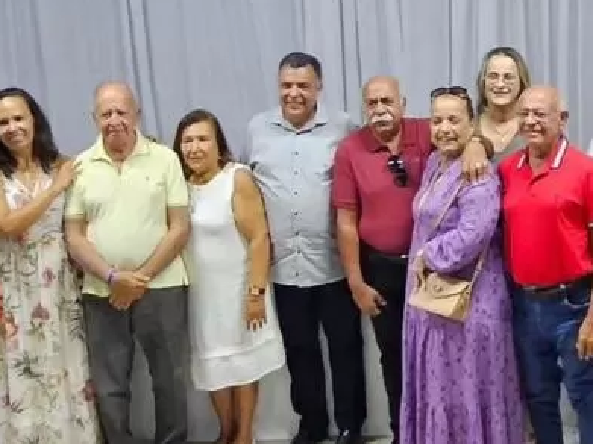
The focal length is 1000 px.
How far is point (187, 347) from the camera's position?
11.4ft

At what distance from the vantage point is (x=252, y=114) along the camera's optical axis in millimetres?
6002

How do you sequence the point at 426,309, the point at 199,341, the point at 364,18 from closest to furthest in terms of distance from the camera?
the point at 426,309, the point at 199,341, the point at 364,18

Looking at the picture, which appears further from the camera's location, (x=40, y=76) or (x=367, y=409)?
(x=40, y=76)

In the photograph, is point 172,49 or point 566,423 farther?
point 172,49

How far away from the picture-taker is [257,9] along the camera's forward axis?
229 inches

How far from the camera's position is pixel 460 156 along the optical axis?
2.87 meters

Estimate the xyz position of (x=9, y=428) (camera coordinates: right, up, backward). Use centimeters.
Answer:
(-91, -66, -336)

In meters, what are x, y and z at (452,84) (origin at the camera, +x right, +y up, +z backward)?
(0.92, 0.81, -5.77)

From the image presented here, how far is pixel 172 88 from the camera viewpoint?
19.7 ft

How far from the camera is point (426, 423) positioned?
298 centimetres

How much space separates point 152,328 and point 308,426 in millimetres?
696

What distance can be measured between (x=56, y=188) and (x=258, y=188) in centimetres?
63

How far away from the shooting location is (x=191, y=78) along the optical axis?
5.99 m

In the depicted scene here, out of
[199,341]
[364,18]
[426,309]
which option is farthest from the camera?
[364,18]

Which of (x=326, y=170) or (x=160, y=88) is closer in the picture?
(x=326, y=170)

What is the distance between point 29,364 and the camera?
10.9 feet

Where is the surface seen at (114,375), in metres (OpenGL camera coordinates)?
(-0.59, -0.50, -3.40)

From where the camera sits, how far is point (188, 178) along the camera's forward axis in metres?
3.37

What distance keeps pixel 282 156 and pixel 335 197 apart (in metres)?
0.25

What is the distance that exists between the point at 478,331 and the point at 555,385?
0.95 feet

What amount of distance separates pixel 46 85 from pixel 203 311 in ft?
10.3

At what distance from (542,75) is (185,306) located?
310 cm
